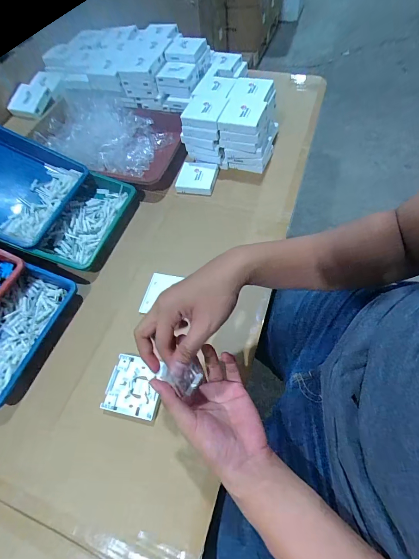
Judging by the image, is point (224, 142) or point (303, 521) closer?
point (303, 521)

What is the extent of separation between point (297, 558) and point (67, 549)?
0.999 feet

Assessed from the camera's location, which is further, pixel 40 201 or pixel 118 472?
pixel 40 201

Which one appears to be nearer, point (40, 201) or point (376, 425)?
point (376, 425)

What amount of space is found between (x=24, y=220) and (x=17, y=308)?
18.0cm

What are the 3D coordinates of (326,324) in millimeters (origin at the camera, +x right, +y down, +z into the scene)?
(171, 65, 416)

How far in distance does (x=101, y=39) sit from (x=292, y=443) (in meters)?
0.968

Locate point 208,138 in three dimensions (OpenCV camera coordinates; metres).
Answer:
(-0.001, -0.305, 0.614)

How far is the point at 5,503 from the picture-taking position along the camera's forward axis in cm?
40.4

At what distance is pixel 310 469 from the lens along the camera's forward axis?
1.097 feet

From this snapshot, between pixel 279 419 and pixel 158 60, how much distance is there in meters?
0.817

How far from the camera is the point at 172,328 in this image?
0.312 metres

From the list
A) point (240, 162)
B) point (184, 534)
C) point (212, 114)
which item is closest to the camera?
point (184, 534)

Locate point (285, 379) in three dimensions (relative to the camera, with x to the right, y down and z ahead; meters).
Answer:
(0.114, 0.148, 0.425)

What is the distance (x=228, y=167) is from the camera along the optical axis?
68.1 cm

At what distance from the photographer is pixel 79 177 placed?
632 millimetres

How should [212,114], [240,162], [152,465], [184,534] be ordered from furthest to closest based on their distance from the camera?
[240,162] > [212,114] > [152,465] > [184,534]

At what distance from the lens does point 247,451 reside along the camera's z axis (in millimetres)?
303

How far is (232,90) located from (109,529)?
0.803 meters

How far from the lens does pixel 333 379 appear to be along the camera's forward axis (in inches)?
12.69

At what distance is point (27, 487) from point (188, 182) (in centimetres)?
61.4

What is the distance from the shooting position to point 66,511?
395 millimetres

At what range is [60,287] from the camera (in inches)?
21.37
